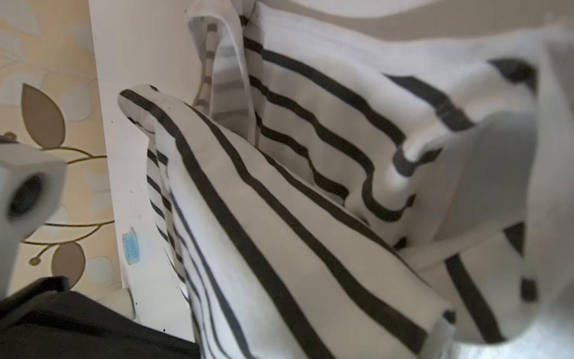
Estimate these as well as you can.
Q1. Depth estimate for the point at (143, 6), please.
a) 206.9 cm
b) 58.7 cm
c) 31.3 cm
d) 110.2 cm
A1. c

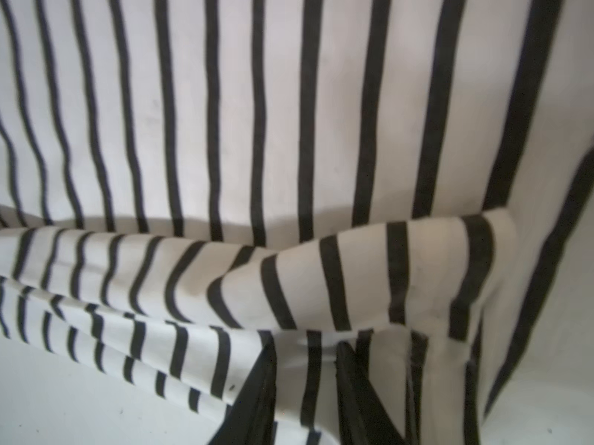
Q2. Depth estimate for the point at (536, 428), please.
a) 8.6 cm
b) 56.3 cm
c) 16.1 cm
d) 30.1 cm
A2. a

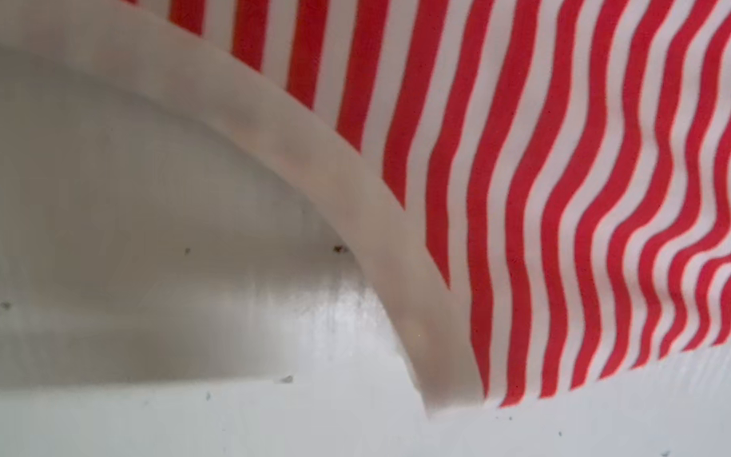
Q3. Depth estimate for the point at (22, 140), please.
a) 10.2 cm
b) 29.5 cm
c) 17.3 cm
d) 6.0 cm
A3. a

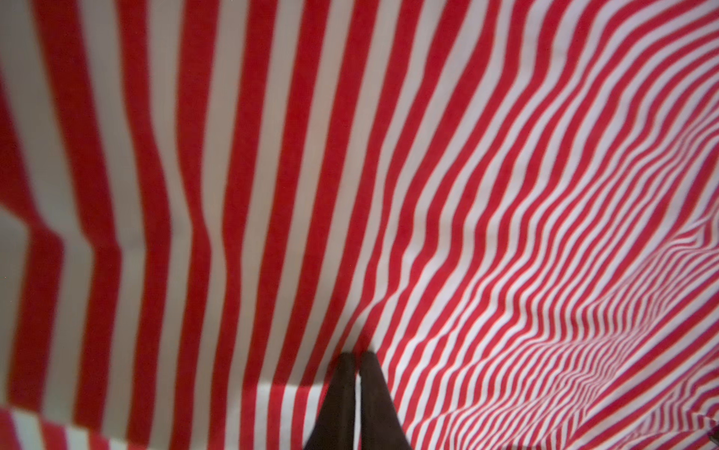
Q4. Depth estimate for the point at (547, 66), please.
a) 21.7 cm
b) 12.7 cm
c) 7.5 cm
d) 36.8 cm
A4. c

